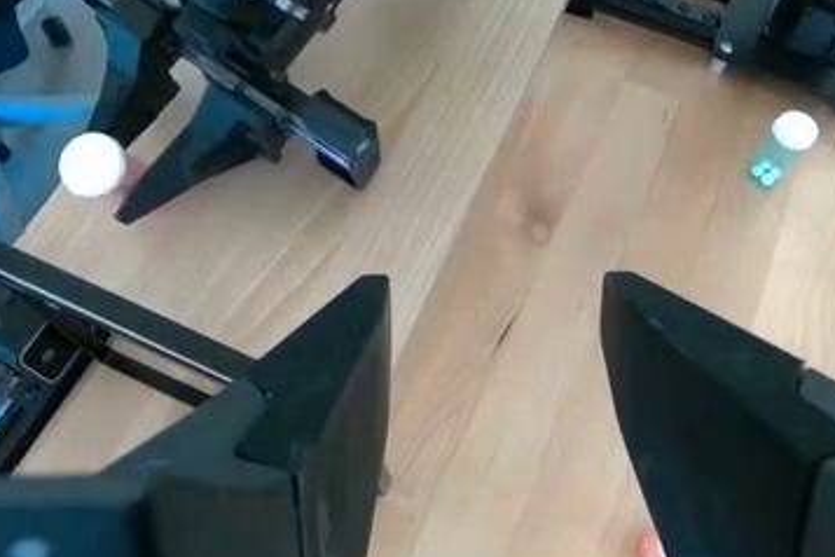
Q1. In the left-right direction, how far is the white cap near (92,160) from the fingers? Measure in centimeters.
A1. left: 16.0 centimetres

Q2. How deep is the white cap near (92,160) relative to the fingertips, in the gripper's pointing direction? Measure in centimeters.
A2. 21.5 centimetres

